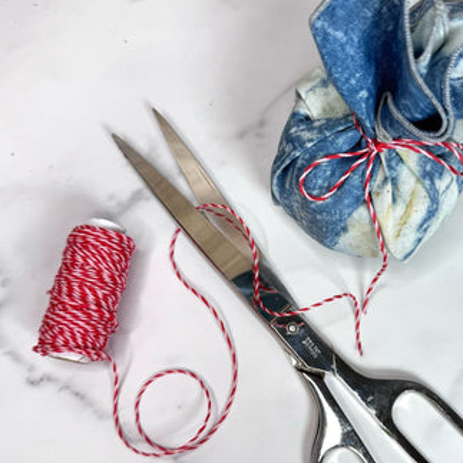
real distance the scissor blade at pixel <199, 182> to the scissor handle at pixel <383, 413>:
12.2 cm
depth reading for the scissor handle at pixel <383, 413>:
37.8 cm
